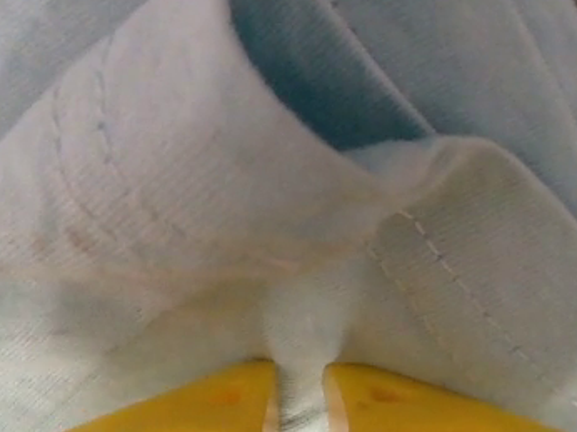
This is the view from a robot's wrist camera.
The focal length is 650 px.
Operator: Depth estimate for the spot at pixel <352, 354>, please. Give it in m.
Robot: roughly 0.082 m
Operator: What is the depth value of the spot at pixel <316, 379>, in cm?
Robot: roughly 8.7 cm
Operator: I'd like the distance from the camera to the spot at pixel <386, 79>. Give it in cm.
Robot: roughly 6.1 cm
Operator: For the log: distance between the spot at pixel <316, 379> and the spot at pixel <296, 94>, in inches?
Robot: roughly 1.6 in
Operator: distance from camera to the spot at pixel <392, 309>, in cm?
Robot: roughly 7.6 cm
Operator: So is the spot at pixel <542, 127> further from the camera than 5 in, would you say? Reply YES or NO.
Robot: NO
